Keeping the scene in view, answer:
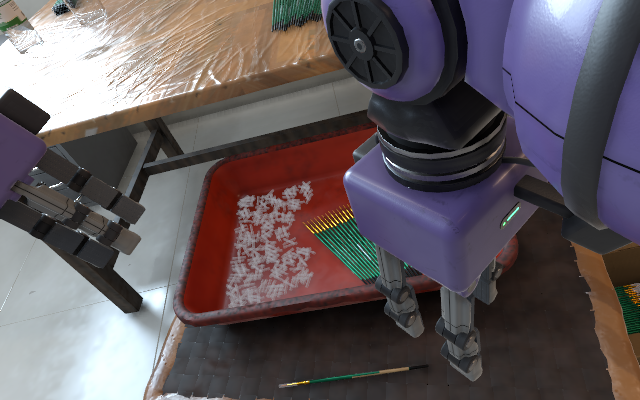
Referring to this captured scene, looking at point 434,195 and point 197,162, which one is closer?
point 434,195

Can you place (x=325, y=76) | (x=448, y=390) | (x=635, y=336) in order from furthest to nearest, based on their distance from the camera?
(x=325, y=76)
(x=635, y=336)
(x=448, y=390)

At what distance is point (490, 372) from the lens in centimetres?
51.2

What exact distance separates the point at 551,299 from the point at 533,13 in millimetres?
530

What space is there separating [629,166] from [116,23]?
1.174m

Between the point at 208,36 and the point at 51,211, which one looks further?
the point at 208,36

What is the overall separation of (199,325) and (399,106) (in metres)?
0.486

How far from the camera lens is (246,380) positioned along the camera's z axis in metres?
0.589

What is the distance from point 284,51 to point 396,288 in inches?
19.35

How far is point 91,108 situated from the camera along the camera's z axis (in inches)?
29.30

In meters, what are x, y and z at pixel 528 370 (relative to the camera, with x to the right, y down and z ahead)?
(0.237, 0.194, 0.502)

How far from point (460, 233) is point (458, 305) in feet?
0.237

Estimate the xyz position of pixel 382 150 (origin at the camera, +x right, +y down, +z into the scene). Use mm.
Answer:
(32, -26, 229)

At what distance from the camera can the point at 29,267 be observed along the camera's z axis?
168.0 cm

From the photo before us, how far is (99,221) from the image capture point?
408 millimetres

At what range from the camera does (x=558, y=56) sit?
101 millimetres

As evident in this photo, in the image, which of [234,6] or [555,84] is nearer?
[555,84]

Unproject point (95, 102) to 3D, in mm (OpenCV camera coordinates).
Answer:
(-386, -167, 757)

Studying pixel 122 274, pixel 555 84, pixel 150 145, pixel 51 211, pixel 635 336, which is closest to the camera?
pixel 555 84

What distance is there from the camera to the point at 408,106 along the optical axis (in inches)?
7.47

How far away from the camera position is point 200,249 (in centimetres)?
69.7

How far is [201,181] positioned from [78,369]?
77.3 cm

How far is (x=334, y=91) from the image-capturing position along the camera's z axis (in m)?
1.944
